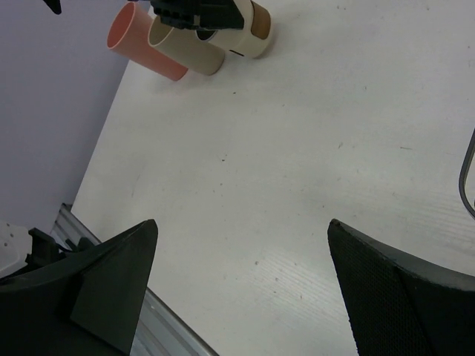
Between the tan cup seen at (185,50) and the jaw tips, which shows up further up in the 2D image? the tan cup seen at (185,50)
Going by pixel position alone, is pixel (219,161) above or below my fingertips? above
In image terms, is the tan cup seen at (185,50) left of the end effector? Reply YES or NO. YES
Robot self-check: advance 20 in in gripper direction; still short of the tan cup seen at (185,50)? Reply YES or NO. NO
